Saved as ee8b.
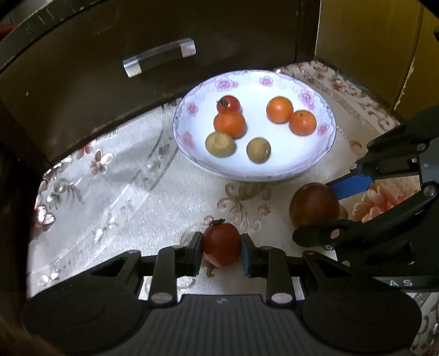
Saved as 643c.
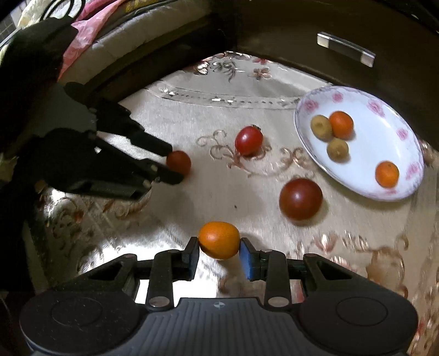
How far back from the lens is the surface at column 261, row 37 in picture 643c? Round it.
29 cm
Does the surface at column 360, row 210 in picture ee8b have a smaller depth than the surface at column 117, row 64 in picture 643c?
yep
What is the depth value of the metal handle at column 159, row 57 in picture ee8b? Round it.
20 cm
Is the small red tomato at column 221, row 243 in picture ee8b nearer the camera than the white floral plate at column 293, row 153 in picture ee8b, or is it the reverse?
the small red tomato
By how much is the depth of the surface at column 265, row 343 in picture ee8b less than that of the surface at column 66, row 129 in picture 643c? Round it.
6 cm
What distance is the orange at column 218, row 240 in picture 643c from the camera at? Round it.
13 cm
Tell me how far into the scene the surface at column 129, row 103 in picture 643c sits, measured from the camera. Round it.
31 cm
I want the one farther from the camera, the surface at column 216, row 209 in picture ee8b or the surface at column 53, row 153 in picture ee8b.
the surface at column 53, row 153 in picture ee8b
